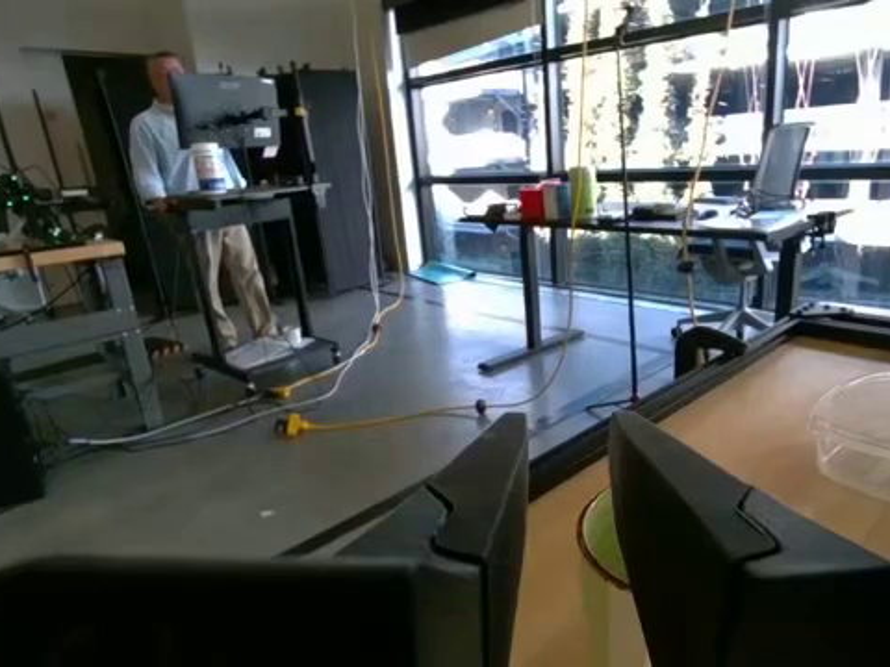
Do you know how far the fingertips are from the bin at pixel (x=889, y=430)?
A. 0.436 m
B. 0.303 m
A
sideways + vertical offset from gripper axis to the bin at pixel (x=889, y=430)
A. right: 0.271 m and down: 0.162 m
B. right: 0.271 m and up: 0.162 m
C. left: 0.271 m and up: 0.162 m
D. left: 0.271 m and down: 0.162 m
A
